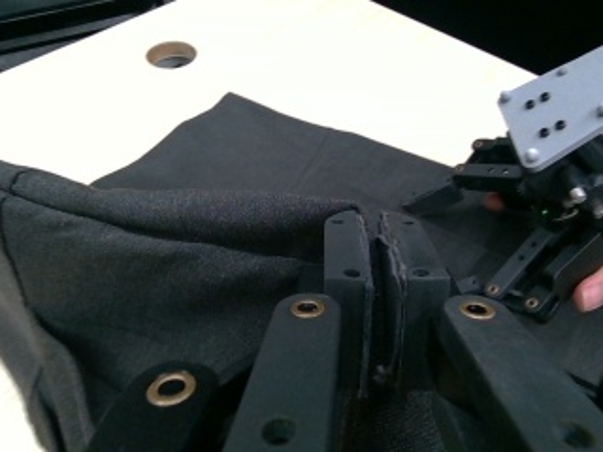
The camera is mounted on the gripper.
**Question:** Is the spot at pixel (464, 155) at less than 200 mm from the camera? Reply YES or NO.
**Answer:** NO.

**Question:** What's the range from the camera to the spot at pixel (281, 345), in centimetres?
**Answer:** 6.3 cm.

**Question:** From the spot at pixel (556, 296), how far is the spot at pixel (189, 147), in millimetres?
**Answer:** 287 mm.

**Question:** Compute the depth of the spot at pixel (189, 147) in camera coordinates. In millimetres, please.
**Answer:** 347 mm.

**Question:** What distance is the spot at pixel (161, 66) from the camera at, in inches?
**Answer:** 16.7 in.

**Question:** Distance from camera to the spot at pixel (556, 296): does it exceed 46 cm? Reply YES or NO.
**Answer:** NO.

